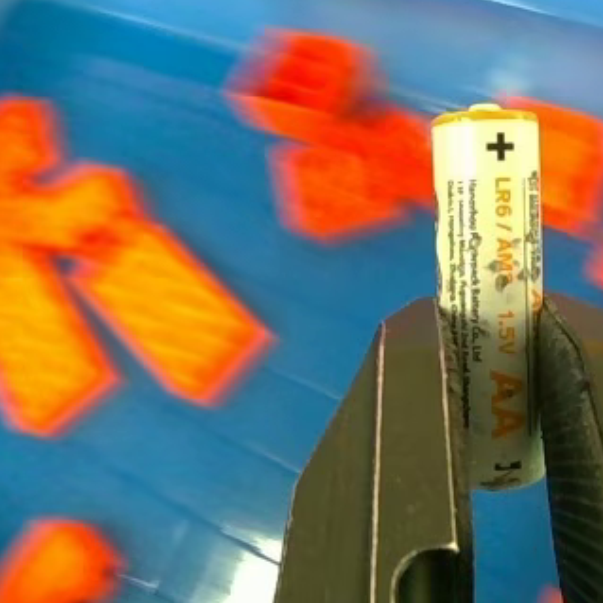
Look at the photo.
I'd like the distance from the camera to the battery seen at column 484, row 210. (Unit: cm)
8.8 centimeters.

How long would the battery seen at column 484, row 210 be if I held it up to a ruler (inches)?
1.8 inches.

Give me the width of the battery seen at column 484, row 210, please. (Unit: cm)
1.2 centimeters.

